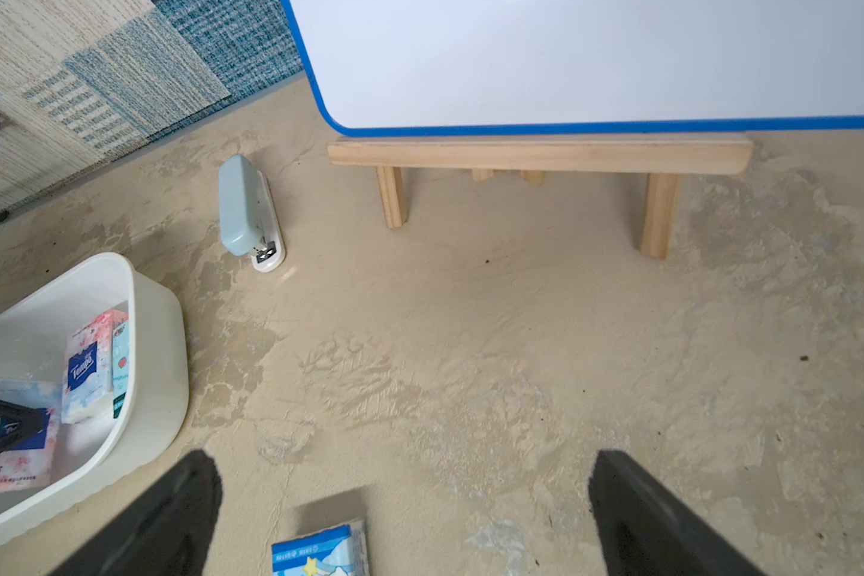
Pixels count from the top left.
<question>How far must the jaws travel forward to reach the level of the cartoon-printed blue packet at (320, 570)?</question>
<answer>6.3 centimeters</answer>
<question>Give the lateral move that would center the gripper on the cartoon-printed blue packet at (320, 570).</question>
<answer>4.7 centimeters left</answer>
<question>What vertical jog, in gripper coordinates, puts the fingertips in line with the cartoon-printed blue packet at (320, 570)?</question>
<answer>16.4 centimeters down</answer>
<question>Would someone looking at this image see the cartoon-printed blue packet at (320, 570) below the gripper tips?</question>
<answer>yes</answer>
